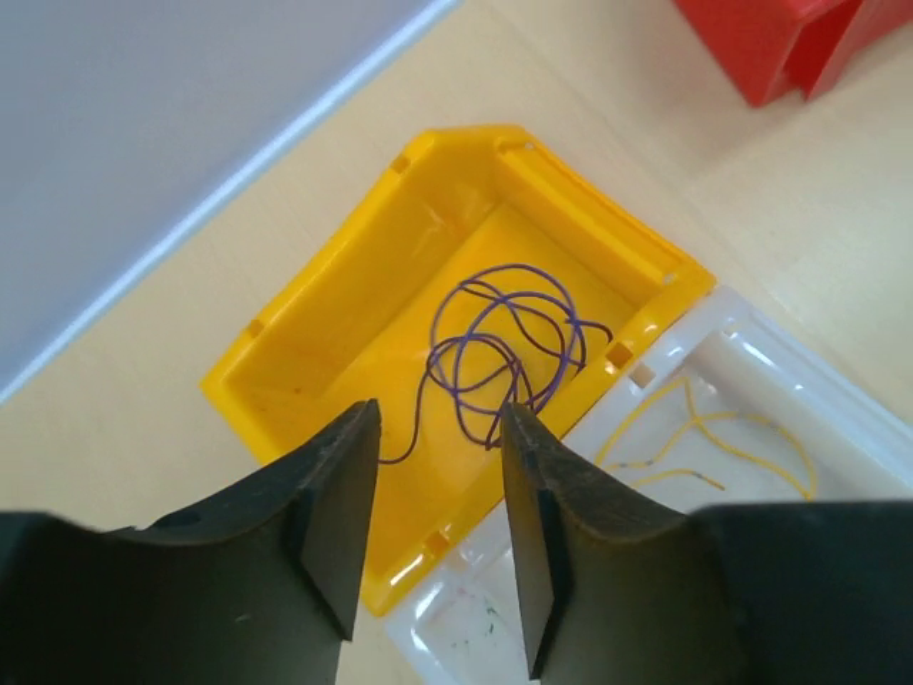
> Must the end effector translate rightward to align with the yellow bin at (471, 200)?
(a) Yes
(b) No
a
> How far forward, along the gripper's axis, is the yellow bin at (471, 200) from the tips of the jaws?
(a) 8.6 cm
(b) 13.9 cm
b
